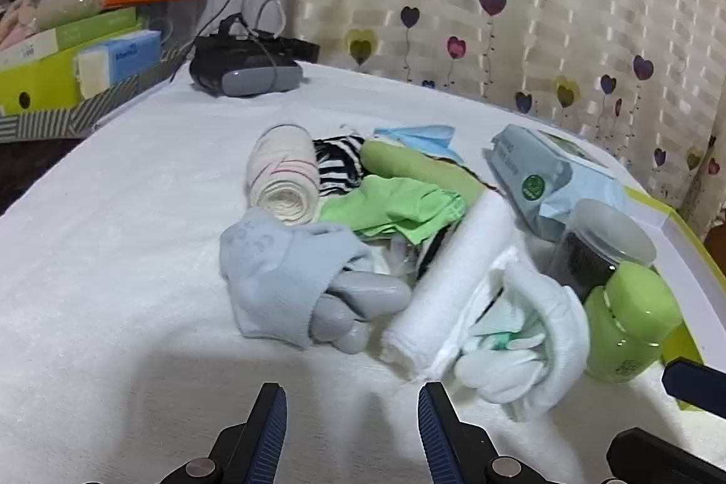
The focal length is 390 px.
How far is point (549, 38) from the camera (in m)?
0.593
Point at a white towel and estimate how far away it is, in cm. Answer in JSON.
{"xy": [282, 171], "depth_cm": 22.3}
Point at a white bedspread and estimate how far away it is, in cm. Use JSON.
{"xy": [81, 349], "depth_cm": 15.8}
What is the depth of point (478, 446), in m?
0.086
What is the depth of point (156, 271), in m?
0.203
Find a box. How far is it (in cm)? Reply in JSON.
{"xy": [70, 35], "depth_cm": 32.4}
